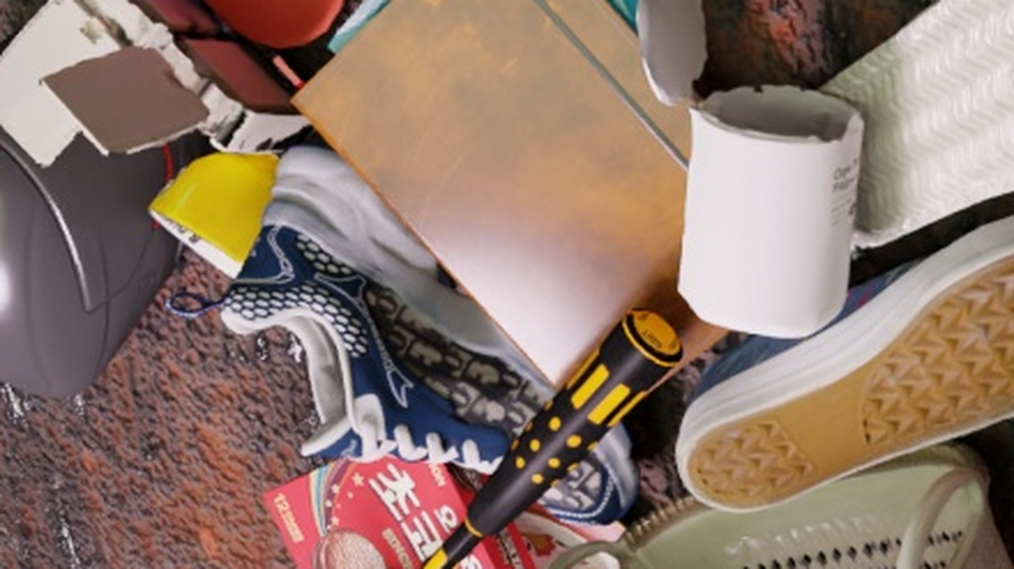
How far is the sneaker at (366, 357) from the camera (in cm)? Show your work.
Opposite edges: (207, 155), (595, 525)
Real size across the line of sight ≈ 28.8 cm
Size in the image = sqrt((595 - 207)^2 + (525 - 155)^2) = 536 px
Focal length ≈ 2110 px
Distance from the camera = focal length * real size / size in the image = 2110 * 28.8 / 536 = 113.4 cm
